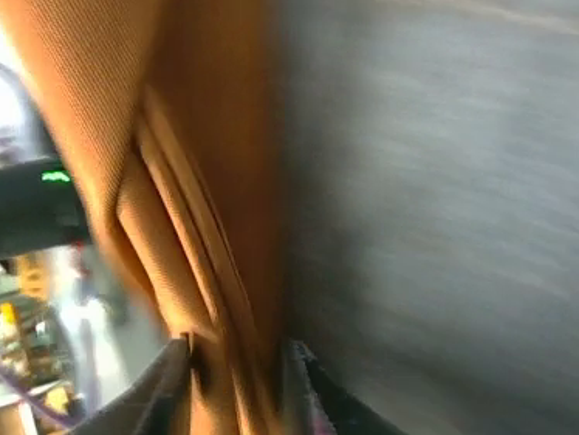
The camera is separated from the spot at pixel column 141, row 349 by 357mm.
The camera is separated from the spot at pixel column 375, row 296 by 139mm.
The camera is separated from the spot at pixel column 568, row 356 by 96mm.
